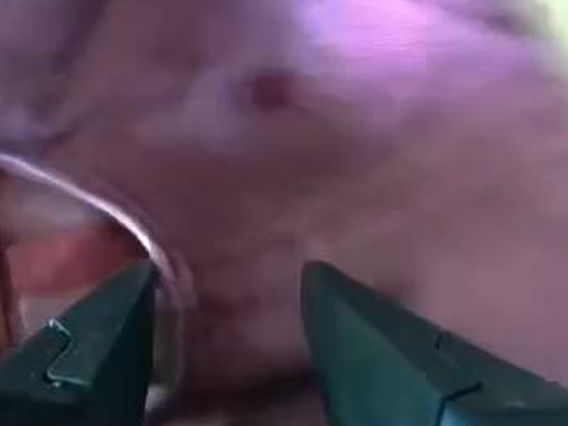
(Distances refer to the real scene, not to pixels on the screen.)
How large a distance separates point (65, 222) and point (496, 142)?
94 mm

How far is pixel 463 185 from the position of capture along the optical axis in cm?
12.1

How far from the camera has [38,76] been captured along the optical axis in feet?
0.346

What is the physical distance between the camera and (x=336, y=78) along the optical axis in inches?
4.74

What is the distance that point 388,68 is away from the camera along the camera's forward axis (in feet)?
0.398

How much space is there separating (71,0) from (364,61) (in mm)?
65

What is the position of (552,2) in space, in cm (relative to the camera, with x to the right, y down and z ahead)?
(5.6, -4.5, 12.3)

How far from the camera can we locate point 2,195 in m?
0.107

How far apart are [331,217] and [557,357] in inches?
2.01

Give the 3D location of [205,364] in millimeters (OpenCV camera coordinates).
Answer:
(-16, 30, 108)

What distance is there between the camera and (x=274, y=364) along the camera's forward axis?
11.0 centimetres

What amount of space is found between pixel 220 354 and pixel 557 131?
3.31 inches

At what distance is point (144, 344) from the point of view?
3.35 inches

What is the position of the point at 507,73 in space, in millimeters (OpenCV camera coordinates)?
(47, -30, 122)

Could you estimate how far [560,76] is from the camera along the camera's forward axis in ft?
0.400

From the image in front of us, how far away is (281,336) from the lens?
0.366ft

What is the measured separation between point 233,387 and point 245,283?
21 millimetres

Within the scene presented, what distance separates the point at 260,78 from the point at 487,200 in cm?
5.5
